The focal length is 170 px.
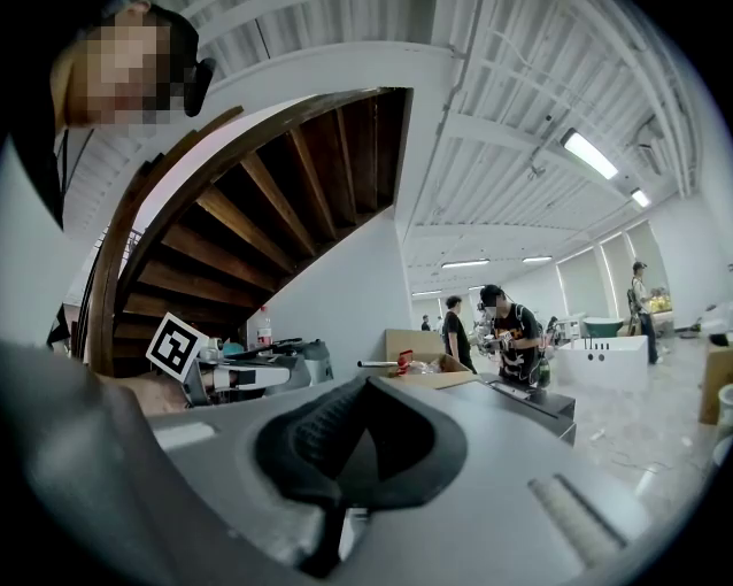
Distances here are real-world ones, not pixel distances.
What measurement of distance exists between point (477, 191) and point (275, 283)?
266.3 cm

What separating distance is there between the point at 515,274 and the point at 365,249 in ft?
19.14

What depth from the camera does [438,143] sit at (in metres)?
0.98

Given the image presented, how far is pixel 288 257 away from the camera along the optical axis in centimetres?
162.8

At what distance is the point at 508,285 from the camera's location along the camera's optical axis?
5161 millimetres

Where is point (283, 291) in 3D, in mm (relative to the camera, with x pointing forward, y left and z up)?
(1728, 881, 18)

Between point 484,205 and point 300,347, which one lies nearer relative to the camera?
point 300,347

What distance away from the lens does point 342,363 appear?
165.7 centimetres

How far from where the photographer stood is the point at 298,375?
0.57m

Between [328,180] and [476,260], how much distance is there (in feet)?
12.12

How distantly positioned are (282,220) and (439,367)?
1721 mm

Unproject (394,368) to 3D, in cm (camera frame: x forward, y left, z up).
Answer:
(110.0, -18.9, -50.5)

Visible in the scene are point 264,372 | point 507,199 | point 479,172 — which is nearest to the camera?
point 264,372

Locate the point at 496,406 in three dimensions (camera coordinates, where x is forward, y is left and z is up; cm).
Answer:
(44.0, -43.9, -38.1)

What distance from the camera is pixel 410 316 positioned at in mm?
1771

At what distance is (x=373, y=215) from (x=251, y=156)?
4.498 ft

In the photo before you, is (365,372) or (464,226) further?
(464,226)

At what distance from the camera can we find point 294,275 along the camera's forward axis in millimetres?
1737

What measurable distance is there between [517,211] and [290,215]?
328.0cm

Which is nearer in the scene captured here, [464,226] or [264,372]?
[264,372]

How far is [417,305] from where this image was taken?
5.67 meters

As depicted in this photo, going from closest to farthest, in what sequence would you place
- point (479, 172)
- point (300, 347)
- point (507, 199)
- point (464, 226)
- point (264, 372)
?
point (264, 372) < point (300, 347) < point (479, 172) < point (507, 199) < point (464, 226)

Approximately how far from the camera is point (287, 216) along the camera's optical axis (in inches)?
44.03
